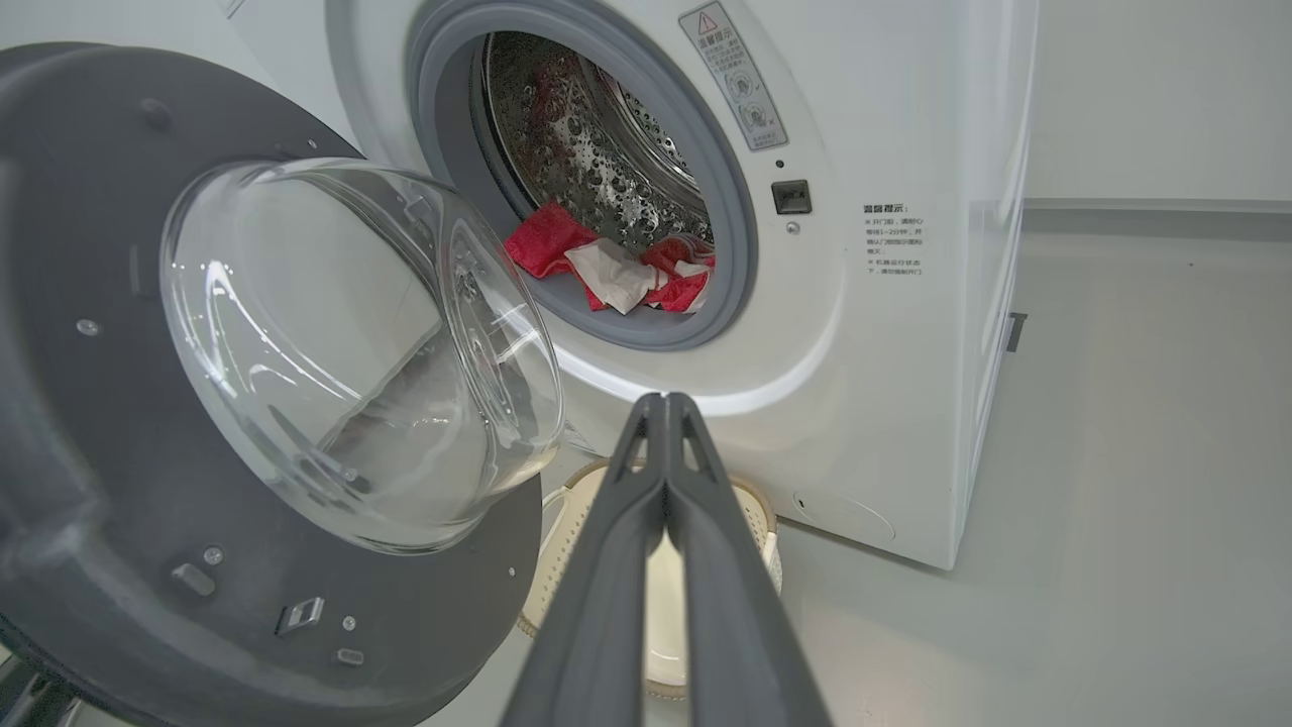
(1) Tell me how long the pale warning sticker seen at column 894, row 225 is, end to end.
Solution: 3.8 cm
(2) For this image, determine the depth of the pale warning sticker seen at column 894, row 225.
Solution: 24.2 cm
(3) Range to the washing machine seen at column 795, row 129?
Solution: 24.4 cm
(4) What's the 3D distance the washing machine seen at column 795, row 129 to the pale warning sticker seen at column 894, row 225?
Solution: 6.8 cm
